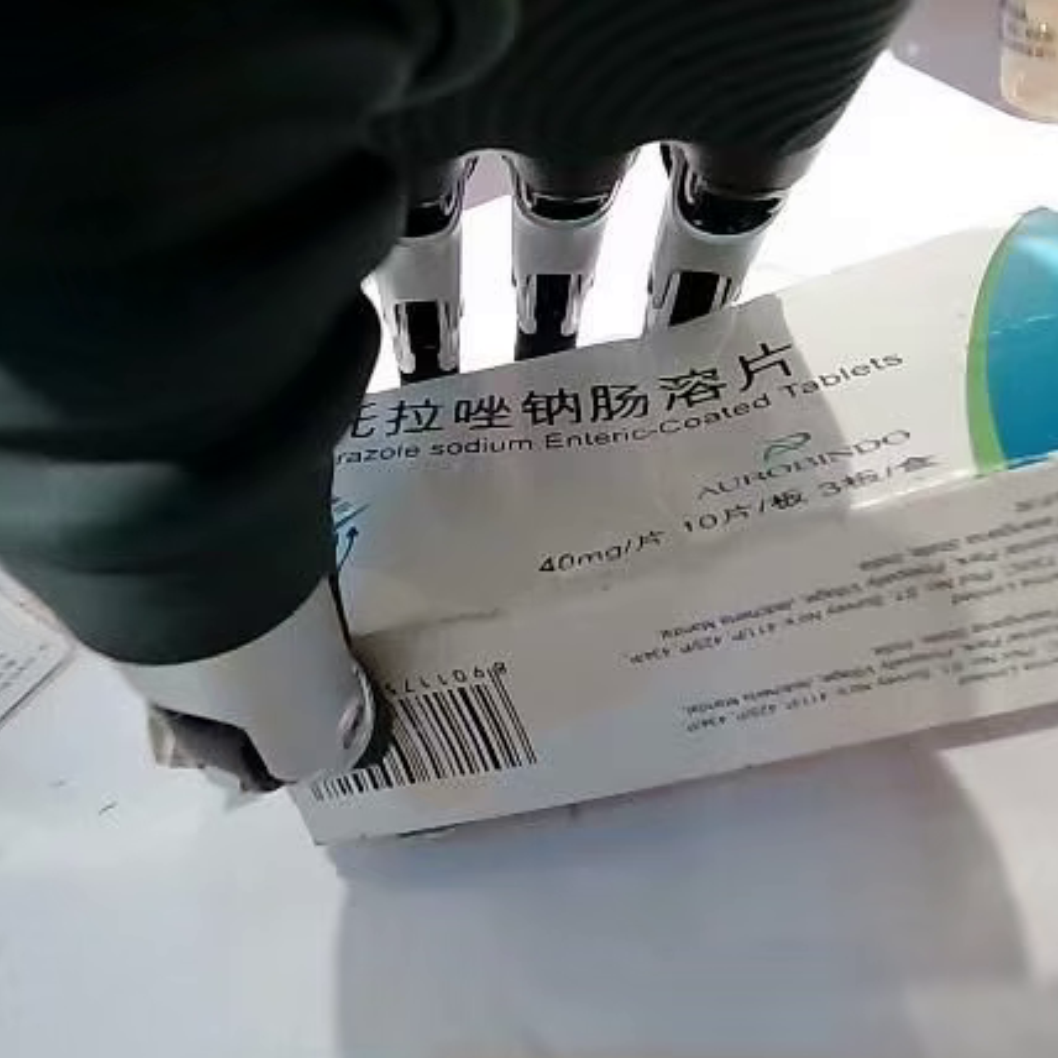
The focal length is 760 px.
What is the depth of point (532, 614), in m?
0.083
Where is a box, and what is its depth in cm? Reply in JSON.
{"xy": [972, 478], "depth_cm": 7.3}
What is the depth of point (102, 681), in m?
0.158
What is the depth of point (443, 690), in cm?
8.8
